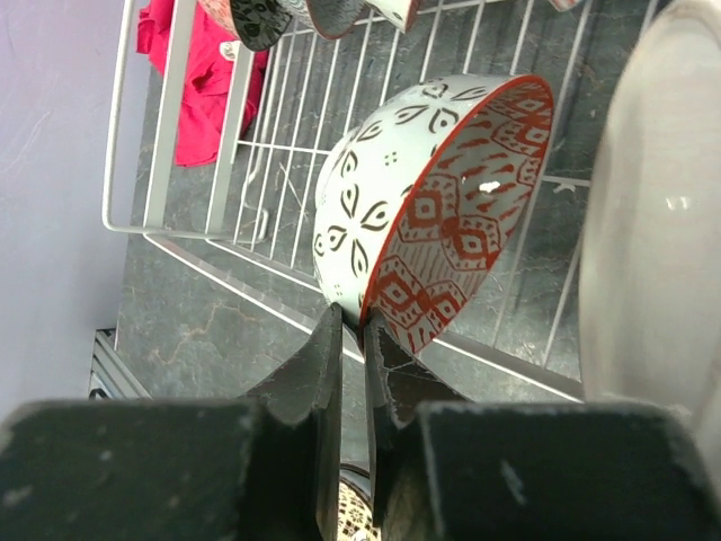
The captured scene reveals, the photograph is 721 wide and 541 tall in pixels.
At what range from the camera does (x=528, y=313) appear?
0.24 m

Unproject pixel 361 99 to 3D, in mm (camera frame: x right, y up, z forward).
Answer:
(1, 130, 331)

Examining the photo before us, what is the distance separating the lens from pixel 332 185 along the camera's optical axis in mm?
142

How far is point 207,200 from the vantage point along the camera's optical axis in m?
0.49

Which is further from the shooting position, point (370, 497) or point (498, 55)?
point (498, 55)

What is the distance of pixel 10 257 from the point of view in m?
0.63

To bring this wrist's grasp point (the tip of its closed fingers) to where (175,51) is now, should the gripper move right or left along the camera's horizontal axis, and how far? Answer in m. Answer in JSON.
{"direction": "left", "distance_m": 0.134}

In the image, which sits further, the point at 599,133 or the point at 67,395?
the point at 67,395

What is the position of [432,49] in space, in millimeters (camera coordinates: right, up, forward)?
(47, 146, 287)

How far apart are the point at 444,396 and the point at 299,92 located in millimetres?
359

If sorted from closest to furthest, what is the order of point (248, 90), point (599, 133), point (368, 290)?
point (368, 290) < point (599, 133) < point (248, 90)

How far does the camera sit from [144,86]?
0.63 meters

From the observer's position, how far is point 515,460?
32 millimetres

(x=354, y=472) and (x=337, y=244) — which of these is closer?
(x=337, y=244)

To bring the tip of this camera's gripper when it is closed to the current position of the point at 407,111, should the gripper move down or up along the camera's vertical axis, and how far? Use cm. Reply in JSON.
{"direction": "up", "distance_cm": 6.6}

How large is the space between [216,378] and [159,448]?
1.547ft

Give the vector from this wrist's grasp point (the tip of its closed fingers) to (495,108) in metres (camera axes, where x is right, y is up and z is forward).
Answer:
(0.055, 0.081, 0.023)

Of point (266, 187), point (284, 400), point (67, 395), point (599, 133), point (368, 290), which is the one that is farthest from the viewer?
point (67, 395)

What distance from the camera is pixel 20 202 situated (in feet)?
2.03

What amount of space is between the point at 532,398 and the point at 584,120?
0.493 ft

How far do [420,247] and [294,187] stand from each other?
221mm

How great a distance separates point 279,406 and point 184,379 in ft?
1.65

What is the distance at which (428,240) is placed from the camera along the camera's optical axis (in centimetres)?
19.3

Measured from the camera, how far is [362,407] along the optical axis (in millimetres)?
326

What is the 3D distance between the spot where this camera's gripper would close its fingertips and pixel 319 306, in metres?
0.21

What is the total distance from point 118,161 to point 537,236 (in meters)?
0.66

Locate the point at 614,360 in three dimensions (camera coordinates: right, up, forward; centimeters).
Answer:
(6.9, -2.4, 11.8)
